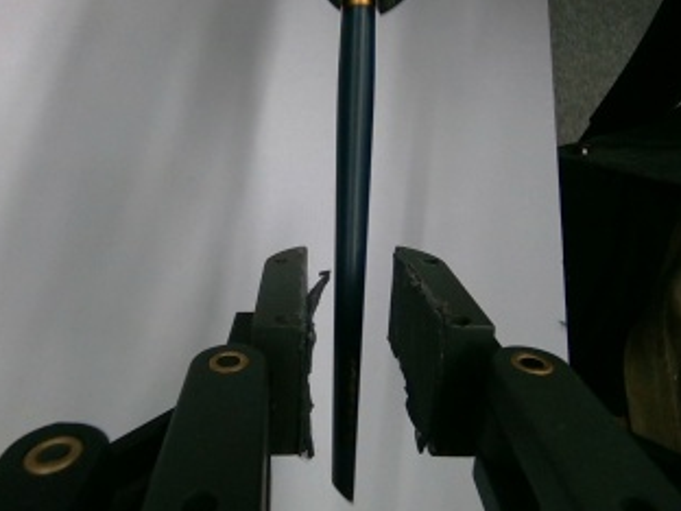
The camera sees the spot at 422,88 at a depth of 21.7 cm.
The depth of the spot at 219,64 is 20.6 cm.
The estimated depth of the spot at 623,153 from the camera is 35.2 cm.
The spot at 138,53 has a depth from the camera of 20.1 cm.
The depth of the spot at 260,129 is 19.7 cm.
